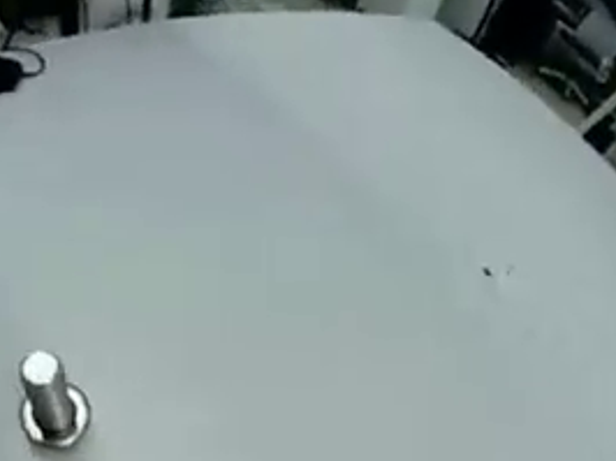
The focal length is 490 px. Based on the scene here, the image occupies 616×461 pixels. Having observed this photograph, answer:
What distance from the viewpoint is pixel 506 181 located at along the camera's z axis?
1.836 feet

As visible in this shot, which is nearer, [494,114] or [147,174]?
[147,174]

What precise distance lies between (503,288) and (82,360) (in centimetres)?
34.8

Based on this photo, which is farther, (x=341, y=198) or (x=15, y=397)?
(x=341, y=198)

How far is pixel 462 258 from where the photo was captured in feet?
1.377

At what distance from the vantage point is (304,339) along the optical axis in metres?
0.303

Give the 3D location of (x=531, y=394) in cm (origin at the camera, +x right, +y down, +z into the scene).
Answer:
(18.2, 11.3, 34.2)

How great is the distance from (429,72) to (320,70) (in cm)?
22.5

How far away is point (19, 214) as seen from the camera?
301mm

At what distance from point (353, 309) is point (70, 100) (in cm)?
31.6

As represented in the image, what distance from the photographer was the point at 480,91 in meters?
0.761

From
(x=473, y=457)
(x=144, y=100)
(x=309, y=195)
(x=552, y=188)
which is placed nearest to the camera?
(x=473, y=457)

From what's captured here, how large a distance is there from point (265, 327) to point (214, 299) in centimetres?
3.7

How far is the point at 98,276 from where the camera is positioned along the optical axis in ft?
0.938

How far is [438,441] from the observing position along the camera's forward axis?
0.285 m

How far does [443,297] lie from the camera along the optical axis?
375 millimetres

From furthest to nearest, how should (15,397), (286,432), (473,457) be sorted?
(473,457) > (286,432) > (15,397)

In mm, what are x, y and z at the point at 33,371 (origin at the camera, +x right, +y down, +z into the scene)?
(-109, 54, 168)

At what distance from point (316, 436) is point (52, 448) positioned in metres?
0.146

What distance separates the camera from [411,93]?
63.6 centimetres

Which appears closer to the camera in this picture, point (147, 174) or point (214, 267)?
point (214, 267)

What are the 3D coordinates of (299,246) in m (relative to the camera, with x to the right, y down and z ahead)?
(-0.006, 0.012, 0.359)

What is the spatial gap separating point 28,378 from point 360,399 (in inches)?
7.63
